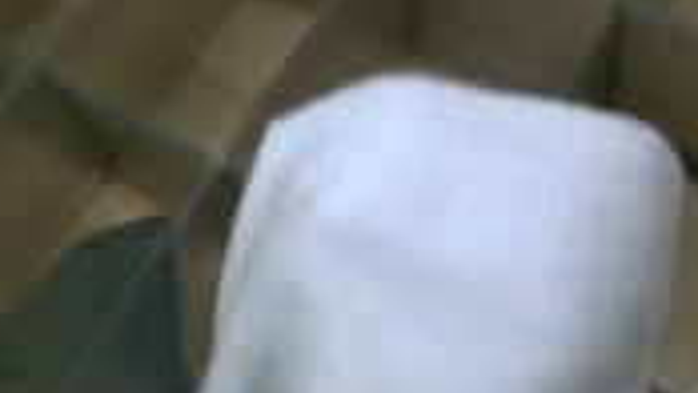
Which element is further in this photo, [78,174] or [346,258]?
[78,174]

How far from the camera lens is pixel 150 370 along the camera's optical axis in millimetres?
88

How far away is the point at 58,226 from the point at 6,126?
0.040 metres

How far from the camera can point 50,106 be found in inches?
8.80

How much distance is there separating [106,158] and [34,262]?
3.5 centimetres

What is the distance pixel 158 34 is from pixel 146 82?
0.56 inches

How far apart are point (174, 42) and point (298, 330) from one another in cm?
17.8

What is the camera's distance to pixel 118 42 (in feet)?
0.771

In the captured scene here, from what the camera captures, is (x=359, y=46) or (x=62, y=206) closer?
(x=359, y=46)

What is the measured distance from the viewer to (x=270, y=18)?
0.267 m

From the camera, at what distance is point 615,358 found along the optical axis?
9.0 centimetres

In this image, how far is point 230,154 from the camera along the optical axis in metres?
0.191

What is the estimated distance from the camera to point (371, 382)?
3.46 inches

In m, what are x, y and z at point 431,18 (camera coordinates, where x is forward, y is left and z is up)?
(0.238, -0.023, 0.049)

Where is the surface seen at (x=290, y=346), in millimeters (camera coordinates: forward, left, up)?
(91, 6, -16)

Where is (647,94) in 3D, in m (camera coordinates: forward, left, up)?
(0.211, -0.074, 0.025)

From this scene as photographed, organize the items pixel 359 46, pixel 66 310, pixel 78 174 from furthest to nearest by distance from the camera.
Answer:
pixel 78 174 > pixel 359 46 > pixel 66 310

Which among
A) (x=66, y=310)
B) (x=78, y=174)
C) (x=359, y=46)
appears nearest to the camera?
(x=66, y=310)

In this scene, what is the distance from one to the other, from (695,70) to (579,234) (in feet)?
0.385

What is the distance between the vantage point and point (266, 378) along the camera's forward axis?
0.091 meters

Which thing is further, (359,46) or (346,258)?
(359,46)

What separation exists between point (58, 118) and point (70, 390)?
169mm

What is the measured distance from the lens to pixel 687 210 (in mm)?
217
